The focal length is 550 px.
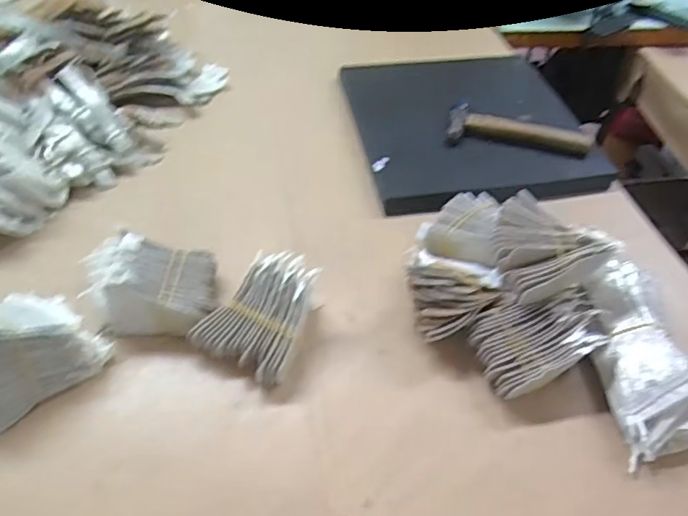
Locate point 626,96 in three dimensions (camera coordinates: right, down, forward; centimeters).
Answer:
(54.9, -31.5, 104.1)

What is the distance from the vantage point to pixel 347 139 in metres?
0.73

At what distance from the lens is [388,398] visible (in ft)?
1.61

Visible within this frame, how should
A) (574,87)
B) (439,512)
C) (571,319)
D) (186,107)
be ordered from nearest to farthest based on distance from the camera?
(439,512) < (571,319) < (186,107) < (574,87)

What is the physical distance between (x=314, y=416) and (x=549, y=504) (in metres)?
0.20

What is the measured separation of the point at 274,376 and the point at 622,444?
30.3cm

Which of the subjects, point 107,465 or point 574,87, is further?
point 574,87

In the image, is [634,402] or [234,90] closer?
[634,402]

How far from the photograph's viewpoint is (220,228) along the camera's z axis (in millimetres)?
609

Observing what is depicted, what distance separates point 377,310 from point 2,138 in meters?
0.41

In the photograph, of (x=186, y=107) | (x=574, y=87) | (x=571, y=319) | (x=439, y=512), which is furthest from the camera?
(x=574, y=87)

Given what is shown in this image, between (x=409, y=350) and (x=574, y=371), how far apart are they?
0.512 feet

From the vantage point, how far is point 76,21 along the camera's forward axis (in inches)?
29.16

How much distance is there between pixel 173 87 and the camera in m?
0.77

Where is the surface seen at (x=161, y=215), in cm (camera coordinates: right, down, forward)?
(-19.9, -4.6, 61.7)

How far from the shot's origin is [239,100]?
0.78 metres

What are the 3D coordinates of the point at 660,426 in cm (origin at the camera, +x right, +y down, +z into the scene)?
(26.3, 14.0, 44.3)

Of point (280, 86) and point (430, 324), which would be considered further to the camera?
point (280, 86)

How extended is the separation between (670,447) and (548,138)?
0.39 meters

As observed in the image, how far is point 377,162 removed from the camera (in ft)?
2.21

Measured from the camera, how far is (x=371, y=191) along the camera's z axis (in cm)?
66.3

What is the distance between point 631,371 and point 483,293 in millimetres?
141

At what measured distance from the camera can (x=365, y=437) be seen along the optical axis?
46.5 cm
